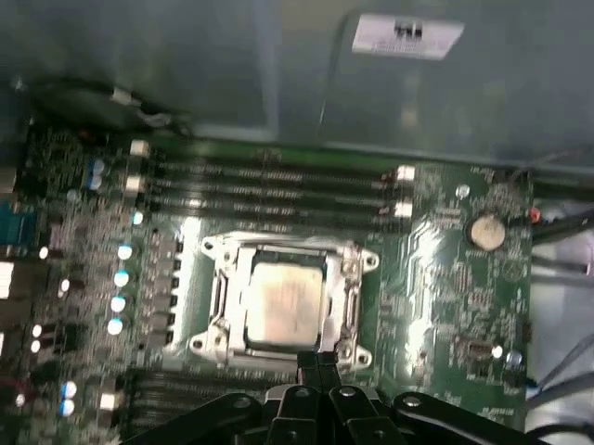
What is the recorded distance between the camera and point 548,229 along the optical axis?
0.227m

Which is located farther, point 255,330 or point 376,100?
point 255,330

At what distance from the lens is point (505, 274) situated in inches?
8.47

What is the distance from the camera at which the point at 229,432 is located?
9.8 cm

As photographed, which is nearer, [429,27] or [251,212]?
[429,27]

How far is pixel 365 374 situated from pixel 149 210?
154mm

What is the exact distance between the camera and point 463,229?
0.216m

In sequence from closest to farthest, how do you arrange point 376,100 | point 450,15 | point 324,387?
1. point 450,15
2. point 324,387
3. point 376,100

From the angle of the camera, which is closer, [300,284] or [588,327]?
[300,284]

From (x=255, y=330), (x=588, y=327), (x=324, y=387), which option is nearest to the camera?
(x=324, y=387)

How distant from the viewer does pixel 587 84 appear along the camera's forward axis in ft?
0.397

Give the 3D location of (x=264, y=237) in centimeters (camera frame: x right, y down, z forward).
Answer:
(-1.8, 0.6, 21.1)

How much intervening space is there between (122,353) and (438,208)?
20.0 centimetres

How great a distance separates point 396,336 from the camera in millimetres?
210

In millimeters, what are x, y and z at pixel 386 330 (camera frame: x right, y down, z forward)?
(53, 60, 210)

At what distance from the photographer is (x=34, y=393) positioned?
201mm

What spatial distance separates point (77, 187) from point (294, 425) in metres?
0.191

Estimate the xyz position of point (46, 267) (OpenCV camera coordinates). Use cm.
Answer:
(-14.0, 2.3, 20.6)

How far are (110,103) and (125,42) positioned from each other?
0.058 m

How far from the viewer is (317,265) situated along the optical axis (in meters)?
0.207

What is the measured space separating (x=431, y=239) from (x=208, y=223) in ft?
0.427

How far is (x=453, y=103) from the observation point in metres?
0.147

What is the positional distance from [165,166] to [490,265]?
19.8 centimetres
